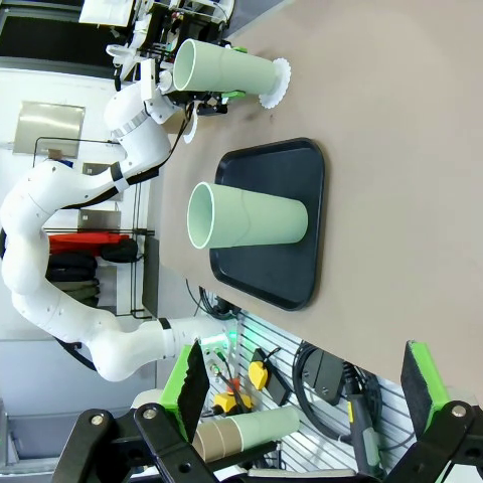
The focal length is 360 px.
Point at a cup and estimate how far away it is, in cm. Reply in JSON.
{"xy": [227, 216], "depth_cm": 44.2}
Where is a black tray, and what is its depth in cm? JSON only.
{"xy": [277, 274], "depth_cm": 59.8}
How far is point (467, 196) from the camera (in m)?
0.34
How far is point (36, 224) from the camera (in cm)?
62.5
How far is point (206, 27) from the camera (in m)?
2.78
